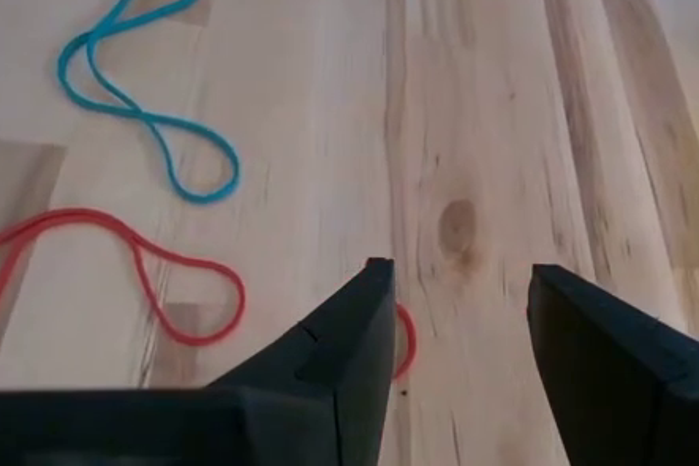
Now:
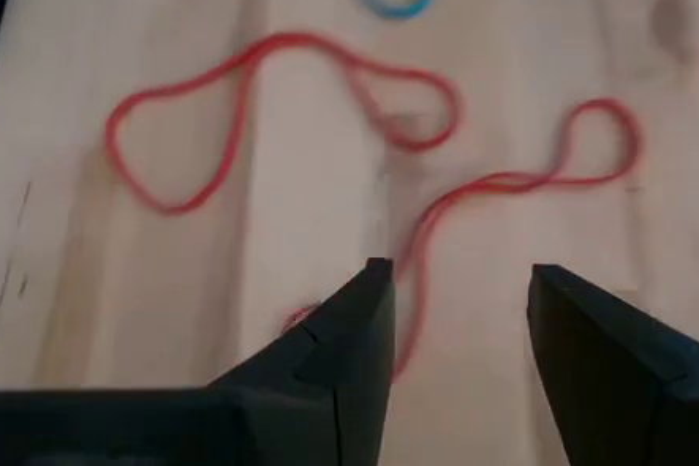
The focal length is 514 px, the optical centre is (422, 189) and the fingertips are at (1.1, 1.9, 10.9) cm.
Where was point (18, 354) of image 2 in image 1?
out of view
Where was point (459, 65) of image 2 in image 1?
[251, 259]
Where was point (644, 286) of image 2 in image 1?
out of view
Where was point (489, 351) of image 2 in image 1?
out of view
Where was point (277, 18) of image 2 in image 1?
[63, 192]
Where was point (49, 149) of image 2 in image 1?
out of view
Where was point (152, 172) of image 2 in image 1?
out of view
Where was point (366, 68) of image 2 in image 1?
[155, 253]
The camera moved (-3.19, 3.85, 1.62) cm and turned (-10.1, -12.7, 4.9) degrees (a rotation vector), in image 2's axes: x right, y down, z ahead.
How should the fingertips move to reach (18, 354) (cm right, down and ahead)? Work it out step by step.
Match in image 1: out of view, so can't triangulate
Depth by eye ≈ 15.0 cm
Right of the camera ≈ -12.0 cm
Down from the camera ≈ 4.9 cm
From the fingertips = (right, down, depth) − fingertips = (-12.0, 4.9, 15.0) − (1.1, 1.9, 10.9) = (-13.1, 3.0, 4.1) cm
Is that point where the fingertips would close? no
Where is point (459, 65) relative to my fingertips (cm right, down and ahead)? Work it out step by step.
Match in image 1: (251, 259)
Lens distortion: small
With the camera's turn undone = (251, 259) rotated by (10.1, 12.7, -4.9) degrees = (374, 175)
Shift in y = 175 − 65 = 110 px
Pixels from centre = 175 − 189 = -14 px
Depth = (focal length × move down − pixels from centre × move ahead) ÷ shift = (514 × 3.85 − (-14) × 1.62) ÷ 110 = (1978.9 − (-22.68)) ÷ 110 = 2001.58 ÷ 110 = 18.2 cm
Right of the camera = (x − centre x) × depth ÷ focal length = (459 − 422) × 18.2 ÷ 514 = 1.3 cm
Down from the camera = (y − centre y) × depth ÷ focal length = (65 − 189) × 18.2 ÷ 514 = -4.4 cm
From the fingertips = (right, down, depth) − fingertips = (1.3, -4.4, 18.2) − (1.1, 1.9, 10.9) = (0.2, -6.3, 7.3) cm
Is that point where the fingertips would close? no
